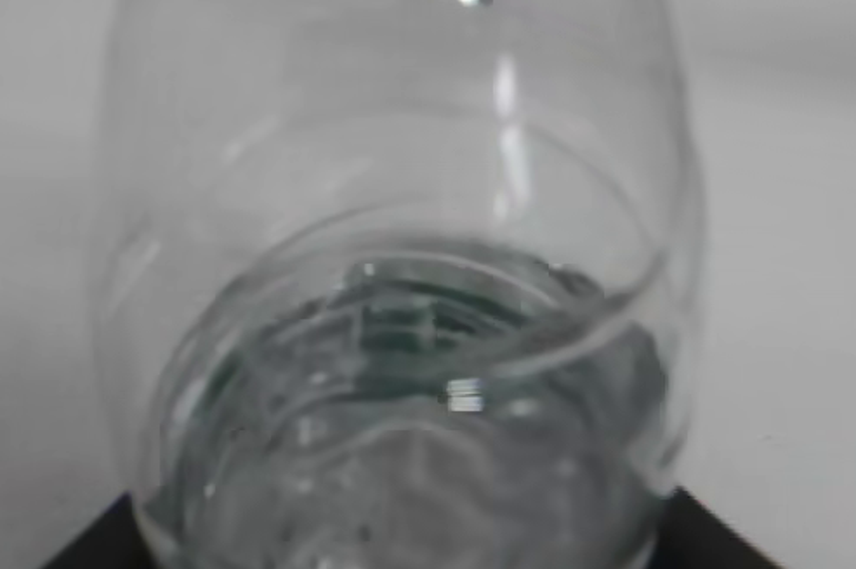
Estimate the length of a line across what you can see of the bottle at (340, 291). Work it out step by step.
Actual span ≈ 17.2 cm
Edge pixels: (92, 291), (697, 291)
Span in the image = 697 − 92 = 605 px
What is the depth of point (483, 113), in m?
0.320
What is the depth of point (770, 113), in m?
0.320
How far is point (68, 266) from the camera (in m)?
0.255
